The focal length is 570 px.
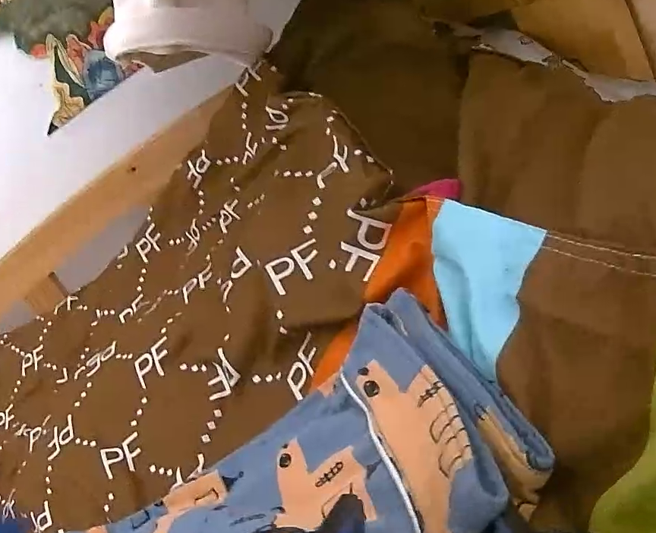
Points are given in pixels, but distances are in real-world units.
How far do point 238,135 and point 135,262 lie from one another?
17.5 centimetres

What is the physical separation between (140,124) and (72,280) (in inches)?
7.96

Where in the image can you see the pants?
(389, 458)

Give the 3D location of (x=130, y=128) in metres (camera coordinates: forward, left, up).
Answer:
(0.661, 0.246, 0.176)

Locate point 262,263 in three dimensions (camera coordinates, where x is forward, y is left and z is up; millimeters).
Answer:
(332, 38, 2)

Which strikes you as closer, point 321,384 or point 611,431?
point 611,431

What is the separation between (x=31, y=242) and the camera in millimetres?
605

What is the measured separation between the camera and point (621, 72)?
0.342m

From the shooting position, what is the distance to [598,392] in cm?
12.9

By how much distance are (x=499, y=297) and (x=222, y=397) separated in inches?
8.26

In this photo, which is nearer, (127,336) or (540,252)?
(540,252)

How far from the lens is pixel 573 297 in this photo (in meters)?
0.148

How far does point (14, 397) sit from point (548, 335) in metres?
0.568

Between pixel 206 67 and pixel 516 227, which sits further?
pixel 206 67

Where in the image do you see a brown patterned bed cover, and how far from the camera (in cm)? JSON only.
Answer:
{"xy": [115, 382], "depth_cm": 39.0}

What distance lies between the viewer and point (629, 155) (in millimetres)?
162

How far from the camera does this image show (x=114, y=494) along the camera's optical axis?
0.331 m

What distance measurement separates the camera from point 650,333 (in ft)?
0.375

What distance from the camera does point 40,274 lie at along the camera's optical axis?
61.7cm
